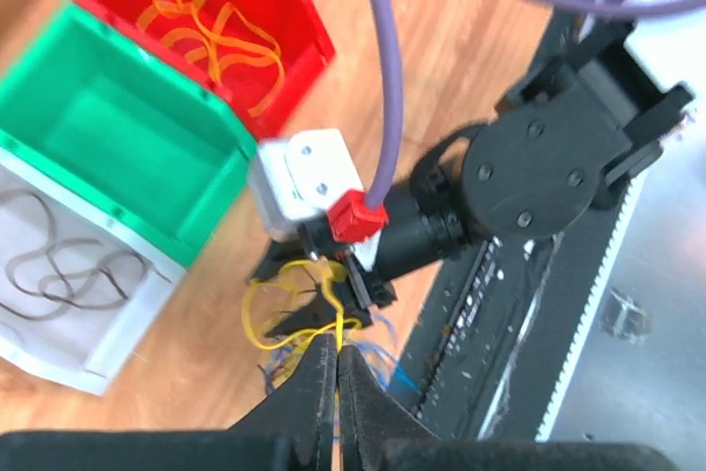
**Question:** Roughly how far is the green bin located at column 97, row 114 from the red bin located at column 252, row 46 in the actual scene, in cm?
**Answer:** 15.5 centimeters

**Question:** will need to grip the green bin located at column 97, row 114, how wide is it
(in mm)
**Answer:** 119 millimeters

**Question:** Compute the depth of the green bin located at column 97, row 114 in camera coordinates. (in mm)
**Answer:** 448 millimeters

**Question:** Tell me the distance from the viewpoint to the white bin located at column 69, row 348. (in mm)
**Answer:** 421 millimeters

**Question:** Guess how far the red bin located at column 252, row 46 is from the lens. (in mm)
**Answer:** 479 millimeters

